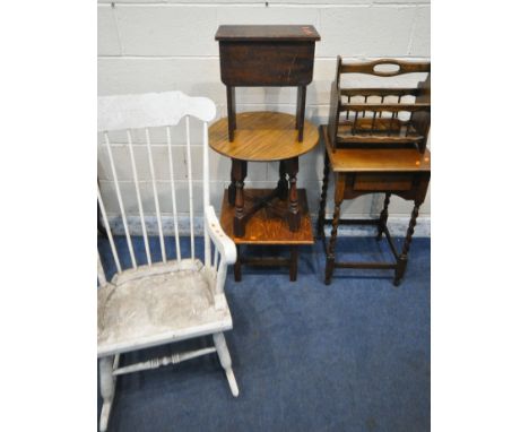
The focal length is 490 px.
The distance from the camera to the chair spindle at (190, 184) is 203 cm.
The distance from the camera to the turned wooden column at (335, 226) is 241 cm.
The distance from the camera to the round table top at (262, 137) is 222 cm.
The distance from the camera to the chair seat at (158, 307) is 193 cm.
